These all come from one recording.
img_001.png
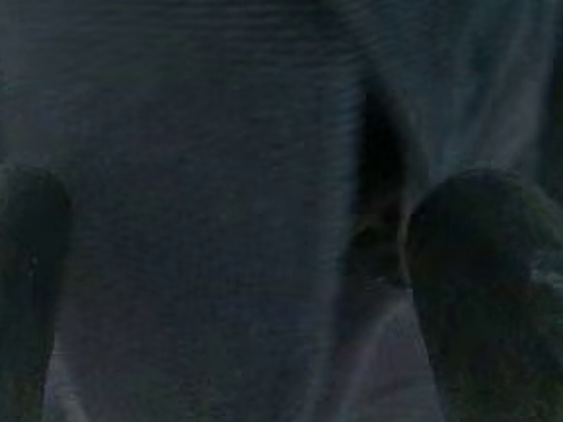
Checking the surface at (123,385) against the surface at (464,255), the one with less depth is the surface at (464,255).
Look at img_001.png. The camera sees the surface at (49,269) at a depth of 8.3 centimeters.
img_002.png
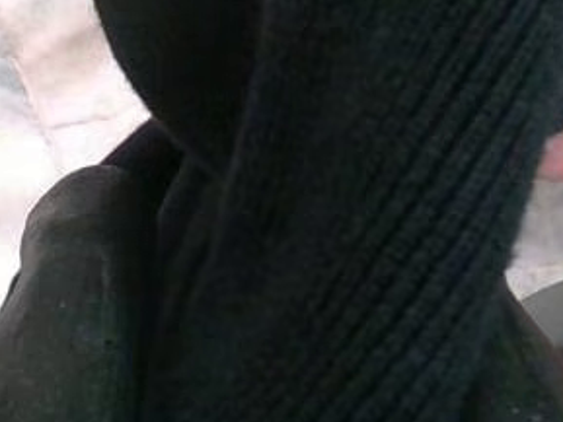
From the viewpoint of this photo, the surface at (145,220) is 7.5 centimeters away.
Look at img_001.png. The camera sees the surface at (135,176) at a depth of 9.9 centimeters.
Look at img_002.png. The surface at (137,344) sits 6.2 centimeters from the camera.
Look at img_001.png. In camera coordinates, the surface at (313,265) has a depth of 9.9 centimeters.
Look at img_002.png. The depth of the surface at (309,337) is 5.8 centimeters.
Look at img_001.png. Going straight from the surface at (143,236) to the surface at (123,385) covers 2.7 centimeters.
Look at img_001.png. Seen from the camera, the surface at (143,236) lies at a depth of 10.2 centimeters.
